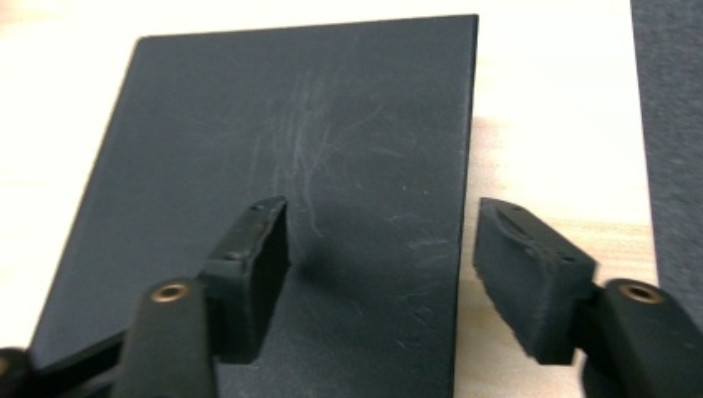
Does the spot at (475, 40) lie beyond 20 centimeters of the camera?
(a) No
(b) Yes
a
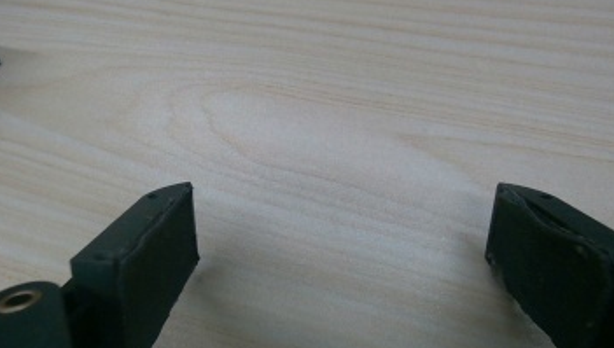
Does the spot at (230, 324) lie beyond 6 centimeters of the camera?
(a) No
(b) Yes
b
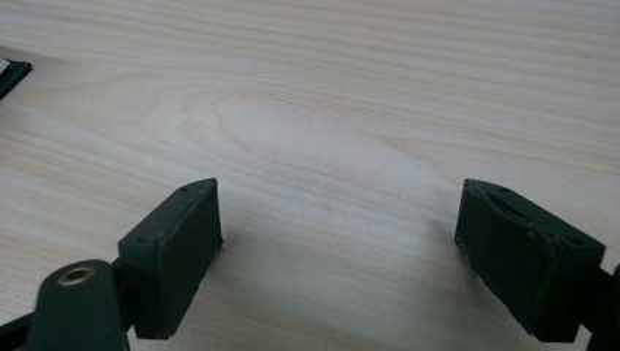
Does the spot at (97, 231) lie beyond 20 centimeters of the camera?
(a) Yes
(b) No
b
